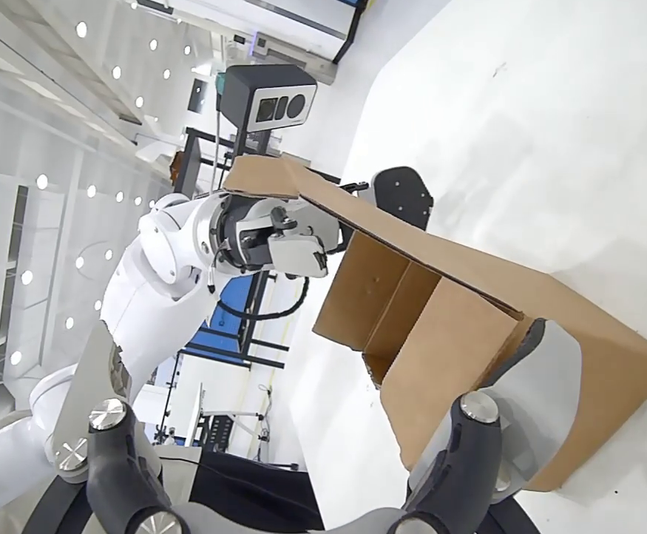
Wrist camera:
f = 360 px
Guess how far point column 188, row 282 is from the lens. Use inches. Estimated at 14.3 in.
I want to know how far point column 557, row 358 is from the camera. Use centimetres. Roughly 8.2 cm.
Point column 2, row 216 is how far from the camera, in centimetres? It's roughly 372.2 cm from the lens.
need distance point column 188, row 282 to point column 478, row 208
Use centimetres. Just about 28.2 cm.
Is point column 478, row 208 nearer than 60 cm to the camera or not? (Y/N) Y
